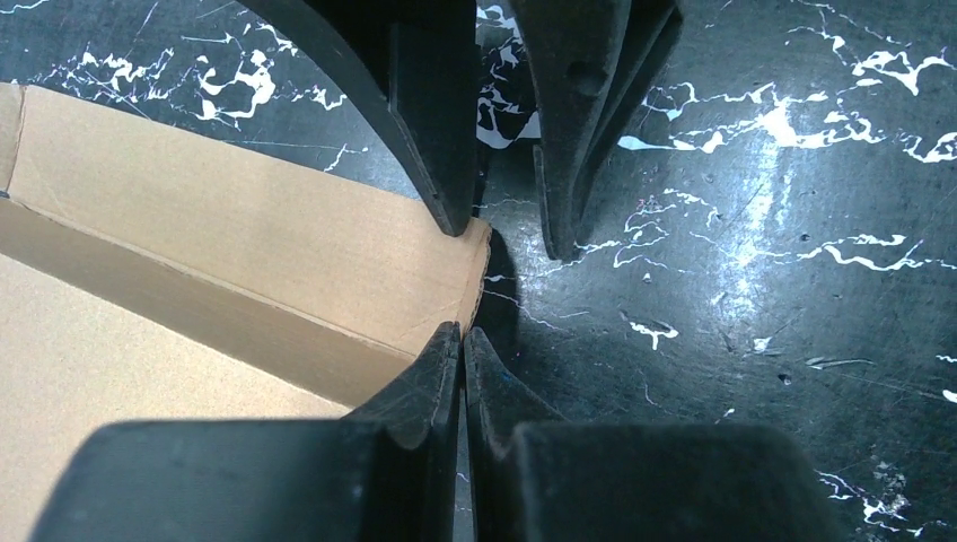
Q: The box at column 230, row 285: nearer than 3 inches to the end effector's fingertips?
A: No
